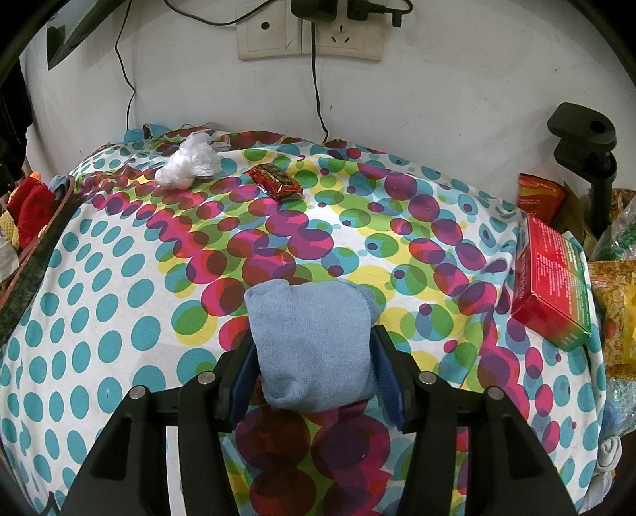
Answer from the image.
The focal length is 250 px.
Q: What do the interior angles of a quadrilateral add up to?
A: The interior angles of a quadrilateral add up to 360 degrees.
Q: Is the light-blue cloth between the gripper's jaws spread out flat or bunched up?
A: Bunched up
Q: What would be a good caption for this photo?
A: A black gripper reaches for a light-blue cloth on a colourful dotted covering.
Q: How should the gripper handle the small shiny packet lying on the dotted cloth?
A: Pick it up gently by an edge so the wrapper doesn't tear and its contents aren't crushed.
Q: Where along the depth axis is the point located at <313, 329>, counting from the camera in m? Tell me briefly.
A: Roughly 0.097 metres.
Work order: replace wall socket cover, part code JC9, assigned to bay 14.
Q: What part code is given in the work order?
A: The part code given is JC9.
